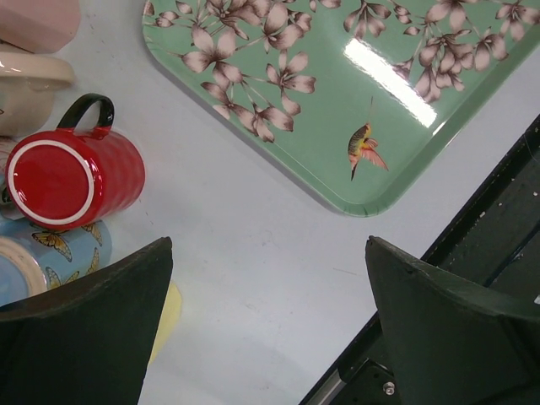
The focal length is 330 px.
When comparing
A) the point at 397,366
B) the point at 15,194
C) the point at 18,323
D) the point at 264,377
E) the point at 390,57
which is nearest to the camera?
the point at 18,323

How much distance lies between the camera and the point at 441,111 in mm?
331

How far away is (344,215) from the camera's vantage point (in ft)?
1.167

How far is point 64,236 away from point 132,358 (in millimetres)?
235

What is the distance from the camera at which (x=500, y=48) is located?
1.046ft

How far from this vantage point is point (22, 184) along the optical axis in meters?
0.264

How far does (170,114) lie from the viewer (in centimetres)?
33.5

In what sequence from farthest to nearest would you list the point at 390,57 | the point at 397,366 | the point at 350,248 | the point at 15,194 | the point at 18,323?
the point at 350,248
the point at 390,57
the point at 15,194
the point at 397,366
the point at 18,323

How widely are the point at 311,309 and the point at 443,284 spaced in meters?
0.305

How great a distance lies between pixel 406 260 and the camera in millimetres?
111

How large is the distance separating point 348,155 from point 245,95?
0.120 m

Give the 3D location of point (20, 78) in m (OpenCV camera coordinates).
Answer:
(-0.203, -0.102, 0.263)

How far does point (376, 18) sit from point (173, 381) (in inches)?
18.12

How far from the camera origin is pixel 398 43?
317 mm

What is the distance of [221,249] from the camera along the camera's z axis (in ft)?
1.194

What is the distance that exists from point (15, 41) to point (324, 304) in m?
0.396

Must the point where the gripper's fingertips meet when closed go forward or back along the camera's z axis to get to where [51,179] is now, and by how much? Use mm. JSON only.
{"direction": "forward", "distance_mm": 114}

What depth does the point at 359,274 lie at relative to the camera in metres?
0.370

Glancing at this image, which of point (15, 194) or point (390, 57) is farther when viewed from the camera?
point (390, 57)

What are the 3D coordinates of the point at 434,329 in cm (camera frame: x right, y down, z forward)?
(4.3, 3.3, 8.6)

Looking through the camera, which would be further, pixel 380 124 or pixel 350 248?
pixel 350 248

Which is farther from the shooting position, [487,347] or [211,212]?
[211,212]

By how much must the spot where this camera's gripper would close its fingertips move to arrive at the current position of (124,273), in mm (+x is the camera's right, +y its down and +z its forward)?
(-44, 4, -48)

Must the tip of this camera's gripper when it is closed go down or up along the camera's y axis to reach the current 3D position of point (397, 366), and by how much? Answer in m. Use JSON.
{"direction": "down", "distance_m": 0.038}

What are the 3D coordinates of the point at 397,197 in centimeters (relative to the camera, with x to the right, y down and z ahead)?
(12.6, -0.7, 33.3)

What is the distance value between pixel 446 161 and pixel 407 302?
0.949 feet

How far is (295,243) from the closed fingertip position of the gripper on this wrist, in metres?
0.216
